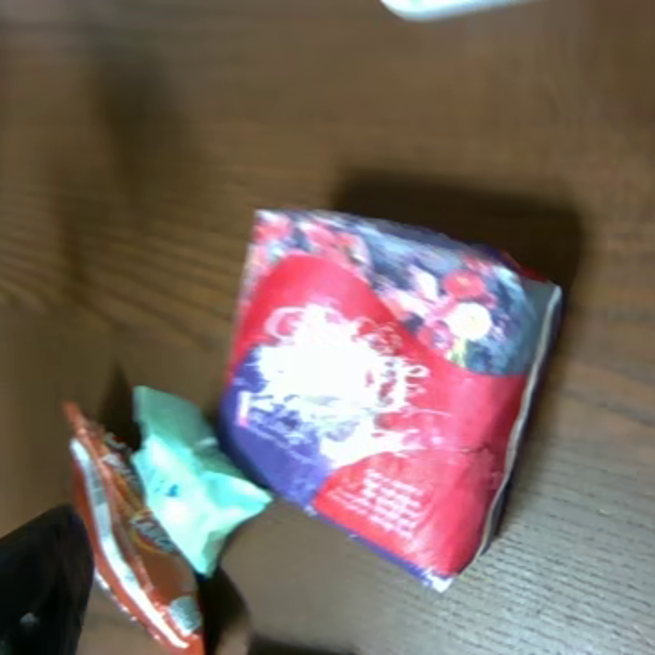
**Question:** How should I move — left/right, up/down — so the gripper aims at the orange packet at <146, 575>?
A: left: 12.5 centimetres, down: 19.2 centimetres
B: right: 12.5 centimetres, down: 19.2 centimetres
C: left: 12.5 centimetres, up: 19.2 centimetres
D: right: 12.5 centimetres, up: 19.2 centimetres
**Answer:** A

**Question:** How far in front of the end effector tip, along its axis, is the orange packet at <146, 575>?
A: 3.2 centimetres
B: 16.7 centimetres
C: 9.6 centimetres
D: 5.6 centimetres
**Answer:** B

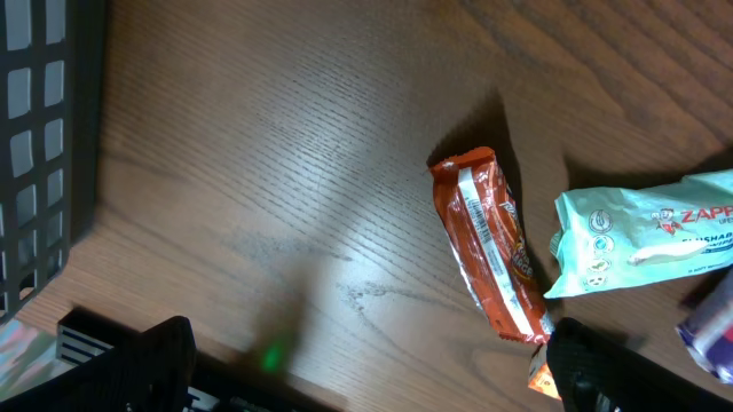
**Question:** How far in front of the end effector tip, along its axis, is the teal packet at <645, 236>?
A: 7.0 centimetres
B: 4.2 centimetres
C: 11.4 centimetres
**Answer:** C

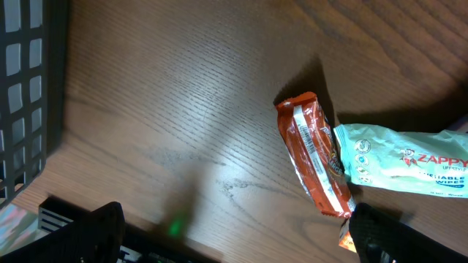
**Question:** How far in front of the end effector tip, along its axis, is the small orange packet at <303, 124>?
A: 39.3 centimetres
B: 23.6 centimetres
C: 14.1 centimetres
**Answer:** C

